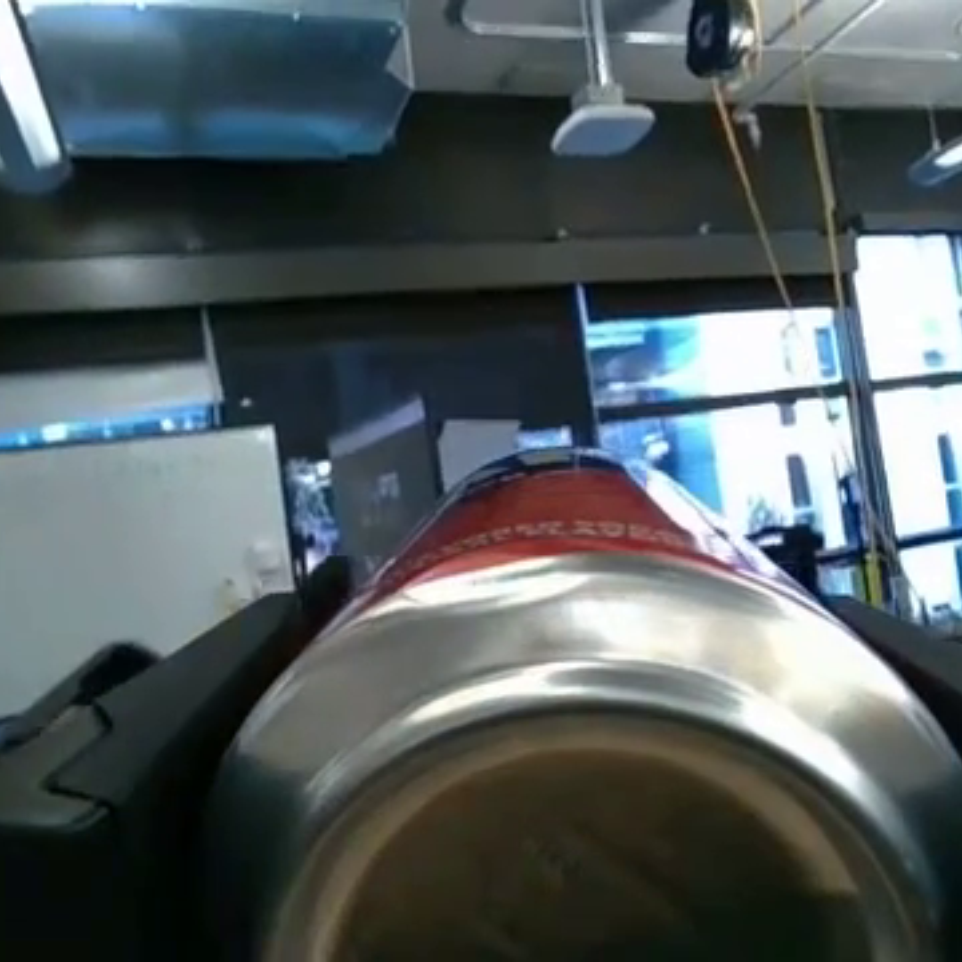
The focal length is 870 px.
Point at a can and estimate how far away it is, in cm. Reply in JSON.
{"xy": [586, 757], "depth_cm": 6.5}
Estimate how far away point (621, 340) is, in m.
3.648
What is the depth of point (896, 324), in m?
3.990
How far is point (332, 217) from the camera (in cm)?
331.5
